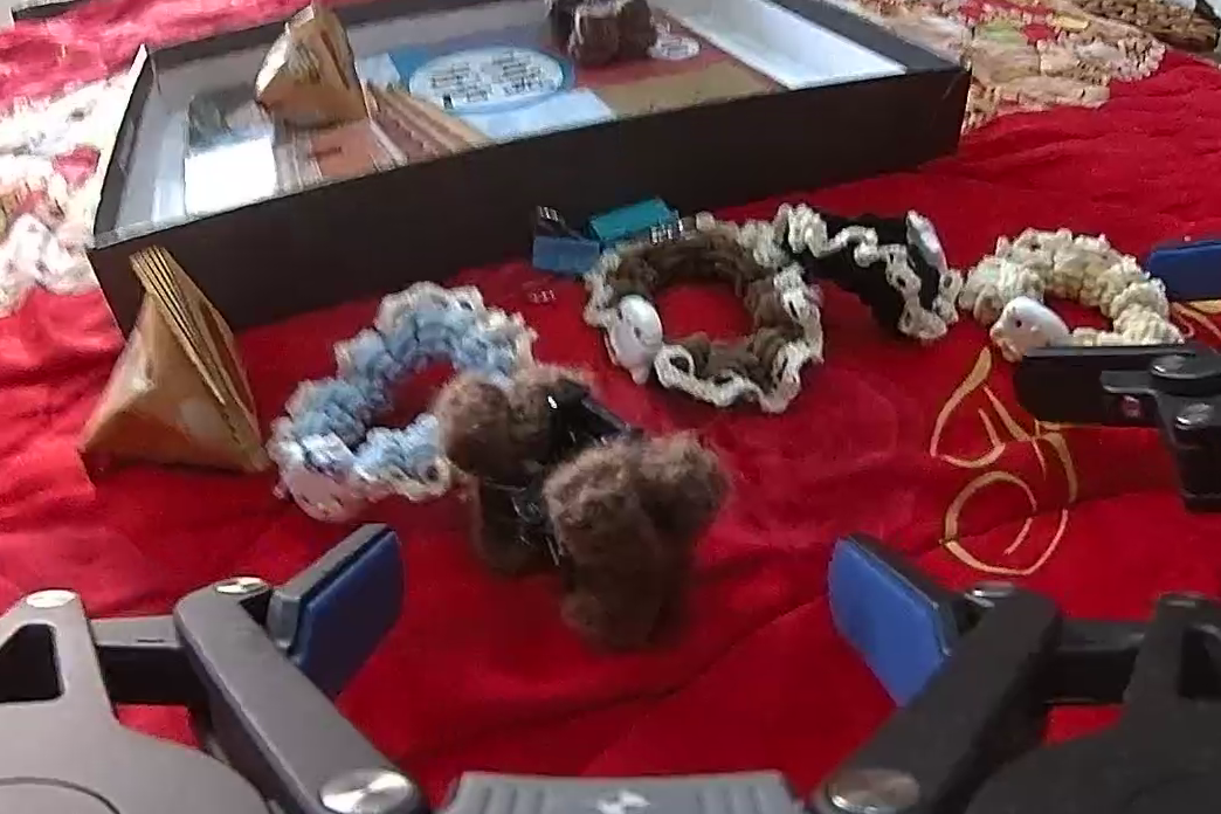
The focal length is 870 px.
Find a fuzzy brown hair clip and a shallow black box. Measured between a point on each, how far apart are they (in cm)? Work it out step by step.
Fuzzy brown hair clip: pixel (572, 488), depth ~ 14.5 cm
Shallow black box: pixel (429, 219), depth ~ 25.8 cm
Gap across the image ~ 7.9 cm
Depth gap = 25.8 - 14.5 = 11.3 cm
Total distance = sqrt(gap across the image**2 + depth gap**2) = sqrt(7.9**2 + 11.3**2) = 13.8 cm
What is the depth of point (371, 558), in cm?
12.7
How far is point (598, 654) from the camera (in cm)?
15.9
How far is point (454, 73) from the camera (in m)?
0.403
